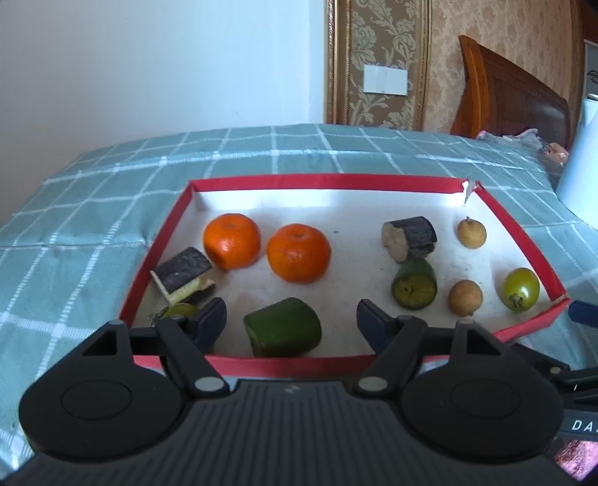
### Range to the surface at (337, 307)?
181 millimeters.

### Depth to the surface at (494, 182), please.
364 millimeters.

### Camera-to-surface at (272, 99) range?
753 millimeters.

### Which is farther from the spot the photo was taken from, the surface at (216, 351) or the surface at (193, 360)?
The surface at (216, 351).

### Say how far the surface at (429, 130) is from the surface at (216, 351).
1118 millimeters.

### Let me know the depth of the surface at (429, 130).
959 millimeters.

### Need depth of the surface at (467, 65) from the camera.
780 millimeters.

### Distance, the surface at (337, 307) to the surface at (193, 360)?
127 millimeters.

